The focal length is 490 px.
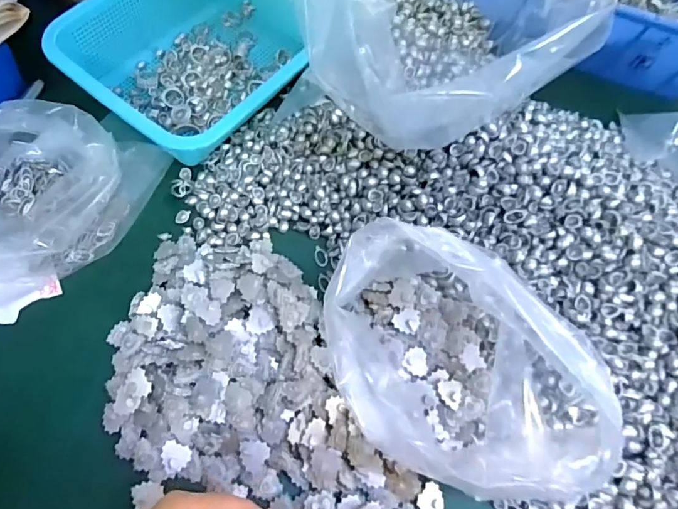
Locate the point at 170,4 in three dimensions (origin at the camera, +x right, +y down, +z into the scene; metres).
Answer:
(-0.174, -0.260, 0.466)

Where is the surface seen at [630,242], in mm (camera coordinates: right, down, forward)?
(207, -12, 403)

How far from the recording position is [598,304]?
0.40 metres

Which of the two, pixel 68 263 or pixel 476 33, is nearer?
pixel 68 263

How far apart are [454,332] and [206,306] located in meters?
0.18

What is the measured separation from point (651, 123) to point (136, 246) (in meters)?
0.49

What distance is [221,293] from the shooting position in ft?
1.20

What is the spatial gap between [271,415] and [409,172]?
0.22 metres

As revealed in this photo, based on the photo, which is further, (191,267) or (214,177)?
(214,177)

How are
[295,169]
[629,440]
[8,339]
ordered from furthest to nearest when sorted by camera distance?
[295,169] → [629,440] → [8,339]

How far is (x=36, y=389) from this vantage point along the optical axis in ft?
1.10

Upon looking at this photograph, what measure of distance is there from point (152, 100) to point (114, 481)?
0.32 metres

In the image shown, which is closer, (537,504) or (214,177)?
(537,504)

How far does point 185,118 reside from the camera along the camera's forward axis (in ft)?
1.43

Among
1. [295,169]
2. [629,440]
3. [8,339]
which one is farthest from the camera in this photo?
[295,169]

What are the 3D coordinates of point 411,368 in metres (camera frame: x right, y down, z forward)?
(0.047, 0.078, 0.369)

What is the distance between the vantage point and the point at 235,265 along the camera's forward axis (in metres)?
0.38

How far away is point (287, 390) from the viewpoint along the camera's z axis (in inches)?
13.10

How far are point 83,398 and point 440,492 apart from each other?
9.98 inches

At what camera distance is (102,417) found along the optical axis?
1.090 ft

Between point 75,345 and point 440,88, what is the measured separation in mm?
355

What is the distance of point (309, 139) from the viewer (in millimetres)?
435

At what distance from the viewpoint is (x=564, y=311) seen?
389 mm
